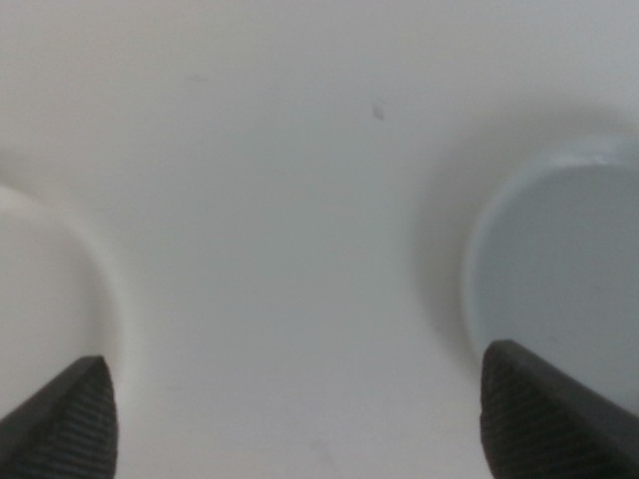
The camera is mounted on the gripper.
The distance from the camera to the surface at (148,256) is 0.355 metres.
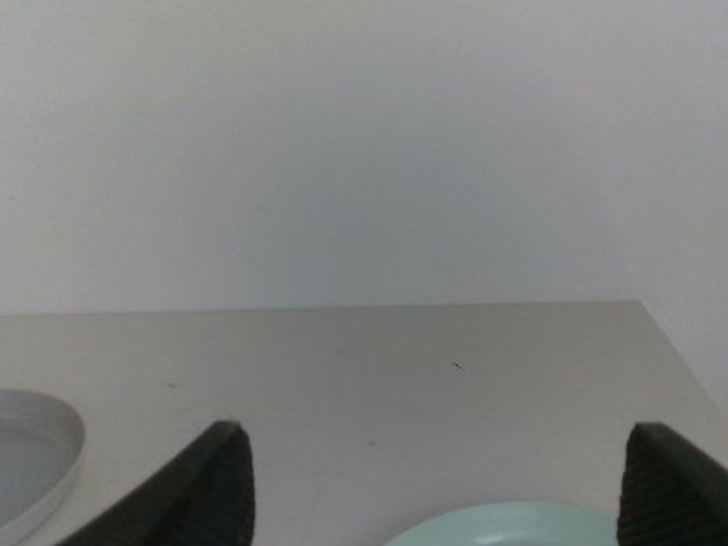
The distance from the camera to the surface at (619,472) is 0.429 metres.
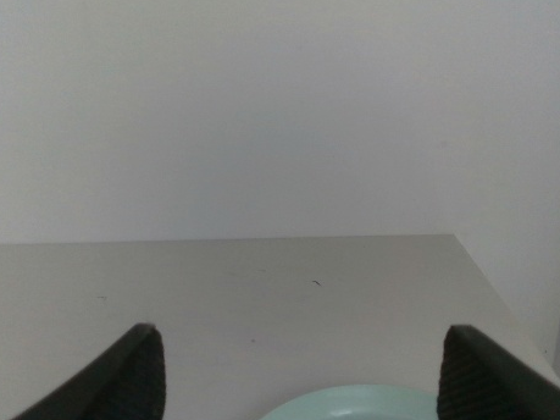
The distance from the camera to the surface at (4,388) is 0.410 metres.
